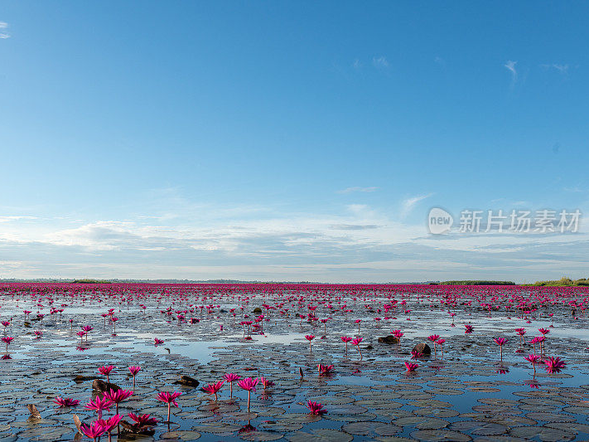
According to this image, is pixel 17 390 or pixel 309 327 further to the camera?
pixel 309 327

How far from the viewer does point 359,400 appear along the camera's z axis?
21.6 ft

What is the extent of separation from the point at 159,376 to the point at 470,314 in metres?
19.2

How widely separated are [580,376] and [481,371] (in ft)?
5.48

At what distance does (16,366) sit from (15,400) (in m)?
3.03

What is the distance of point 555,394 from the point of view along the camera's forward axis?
704cm

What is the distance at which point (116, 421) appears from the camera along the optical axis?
4320 millimetres

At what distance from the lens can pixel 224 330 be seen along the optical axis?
50.8ft

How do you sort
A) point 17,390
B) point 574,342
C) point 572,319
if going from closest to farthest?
point 17,390 → point 574,342 → point 572,319

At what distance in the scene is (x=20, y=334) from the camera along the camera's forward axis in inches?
550

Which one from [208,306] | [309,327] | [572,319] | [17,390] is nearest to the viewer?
[17,390]

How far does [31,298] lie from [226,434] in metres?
37.0

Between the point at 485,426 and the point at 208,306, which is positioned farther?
the point at 208,306

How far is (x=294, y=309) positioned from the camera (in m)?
25.3

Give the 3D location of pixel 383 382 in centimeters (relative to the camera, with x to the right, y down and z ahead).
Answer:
(151, 276, 779)

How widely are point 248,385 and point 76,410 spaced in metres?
2.36

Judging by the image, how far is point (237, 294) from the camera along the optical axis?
43162 millimetres

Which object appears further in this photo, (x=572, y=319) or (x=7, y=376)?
(x=572, y=319)

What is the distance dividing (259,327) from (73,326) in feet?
22.9

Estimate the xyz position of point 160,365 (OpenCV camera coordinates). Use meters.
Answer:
(-2.74, 2.95, 9.18)

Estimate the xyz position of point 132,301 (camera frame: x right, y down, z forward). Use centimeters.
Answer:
(-1171, 581, 3237)

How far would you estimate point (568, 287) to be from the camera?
205 feet

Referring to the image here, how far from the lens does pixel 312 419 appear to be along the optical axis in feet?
18.6
